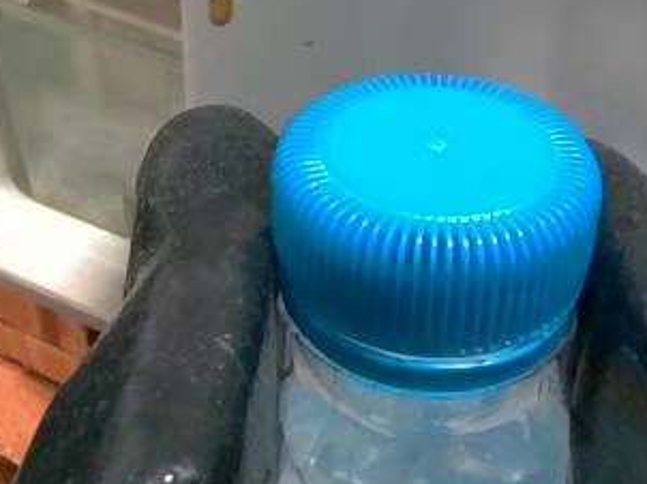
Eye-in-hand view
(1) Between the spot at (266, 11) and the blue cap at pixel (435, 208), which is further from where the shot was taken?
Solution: The more distant is the spot at (266, 11).
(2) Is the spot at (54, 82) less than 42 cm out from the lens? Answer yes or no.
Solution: no
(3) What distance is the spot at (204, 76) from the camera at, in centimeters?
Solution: 34.2 cm from the camera.
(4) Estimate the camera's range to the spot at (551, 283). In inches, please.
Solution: Estimated at 2.7 in.
